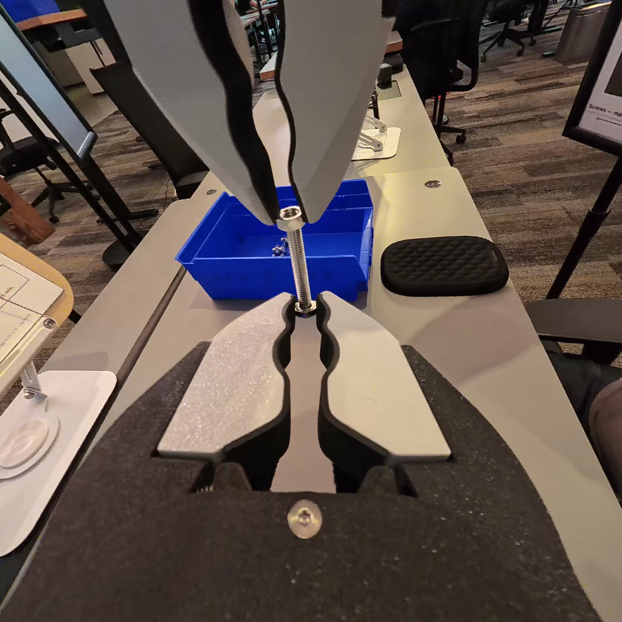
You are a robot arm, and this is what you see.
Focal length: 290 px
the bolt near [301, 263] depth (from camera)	11.9 centimetres
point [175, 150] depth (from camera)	125.7 centimetres
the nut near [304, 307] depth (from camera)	12.9 centimetres
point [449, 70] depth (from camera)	169.8 centimetres
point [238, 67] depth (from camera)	8.1 centimetres
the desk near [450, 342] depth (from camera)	39.2 centimetres
